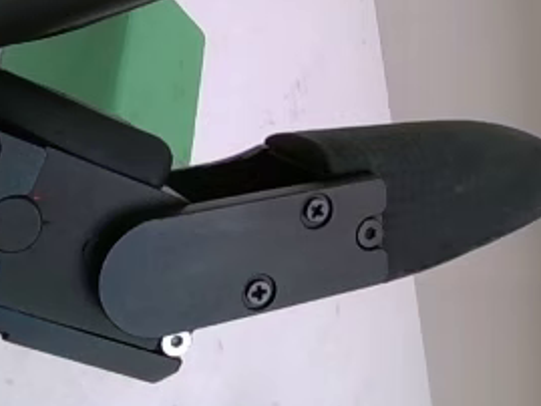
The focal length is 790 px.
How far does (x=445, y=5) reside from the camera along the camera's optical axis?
1.792 ft

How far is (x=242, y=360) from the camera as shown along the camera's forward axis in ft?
1.204

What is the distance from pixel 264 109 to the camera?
0.394 meters

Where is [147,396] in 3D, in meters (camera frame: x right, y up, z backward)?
(-0.046, -0.072, -0.296)

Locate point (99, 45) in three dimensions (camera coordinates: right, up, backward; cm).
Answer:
(-4.7, 4.3, -21.1)

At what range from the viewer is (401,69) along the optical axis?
57.6 cm

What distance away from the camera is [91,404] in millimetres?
265

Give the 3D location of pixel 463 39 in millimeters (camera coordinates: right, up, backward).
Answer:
(132, 114, -551)

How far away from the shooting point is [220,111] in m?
0.352

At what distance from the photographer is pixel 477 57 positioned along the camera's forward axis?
0.553m

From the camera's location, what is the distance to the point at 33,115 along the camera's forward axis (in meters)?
0.076

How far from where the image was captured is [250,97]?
14.95 inches
